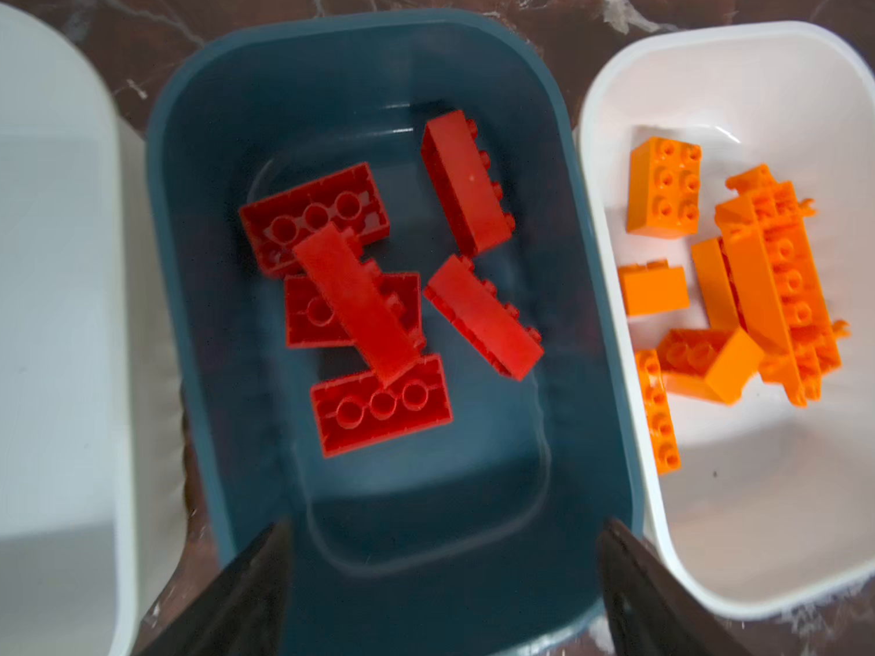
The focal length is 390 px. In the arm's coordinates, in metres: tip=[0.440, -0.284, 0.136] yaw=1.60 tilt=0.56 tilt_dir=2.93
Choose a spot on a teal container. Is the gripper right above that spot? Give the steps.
Teal container: at (447, 524)
Where the gripper would land: (405, 439)
Error right in the picture ~ 0.023 m
Error up in the picture ~ -0.043 m
Picture right, in the arm's axes = (cos(yaw), sin(yaw)) = (cos(1.60), sin(1.60)) = (-0.029, 1.000)
Picture up, in the arm's axes = (-sin(yaw), cos(yaw)) = (-1.000, -0.029)
Move = error right * picture right + error up * picture up = 0.023 * (-0.029, 1.000) + (-0.043) * (-1.000, -0.029) = (0.042, 0.024) m
Goal = tip + move = (0.440, -0.284) + (0.042, 0.024) = (0.482, -0.260) m
Length of the move = sqrt(0.042**2 + 0.024**2) = 0.048 m
Lined up (within 0.02 m)? 0.048 >= 0.02, so no
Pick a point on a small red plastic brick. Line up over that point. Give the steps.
Small red plastic brick: at (458, 295)
Where the gripper would land: (405, 439)
Error right in the picture ~ 0.023 m
Error up in the picture ~ 0.070 m
Picture right, in the arm's axes = (cos(yaw), sin(yaw)) = (cos(1.60), sin(1.60)) = (-0.029, 1.000)
Picture up, in the arm's axes = (-sin(yaw), cos(yaw)) = (-1.000, -0.029)
Move = error right * picture right + error up * picture up = 0.023 * (-0.029, 1.000) + 0.070 * (-1.000, -0.029) = (-0.071, 0.021) m
Goal = tip + move = (0.440, -0.284) + (-0.071, 0.021) = (0.369, -0.263) m
Length of the move = sqrt((-0.071)**2 + 0.021**2) = 0.074 m
Lined up to begin with (within 0.02 m)? 0.074 >= 0.02, so no
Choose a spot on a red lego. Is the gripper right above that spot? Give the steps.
Red lego: at (454, 160)
Where the gripper would land: (405, 439)
Error right in the picture ~ 0.021 m
Error up in the picture ~ 0.131 m
Picture right, in the arm's axes = (cos(yaw), sin(yaw)) = (cos(1.60), sin(1.60)) = (-0.029, 1.000)
Picture up, in the arm's axes = (-sin(yaw), cos(yaw)) = (-1.000, -0.029)
Move = error right * picture right + error up * picture up = 0.021 * (-0.029, 1.000) + 0.131 * (-1.000, -0.029) = (-0.132, 0.017) m
Goal = tip + move = (0.440, -0.284) + (-0.132, 0.017) = (0.308, -0.267) m
Length of the move = sqrt((-0.132)**2 + 0.017**2) = 0.133 m
Lined up (within 0.02 m)? 0.133 >= 0.02, so no
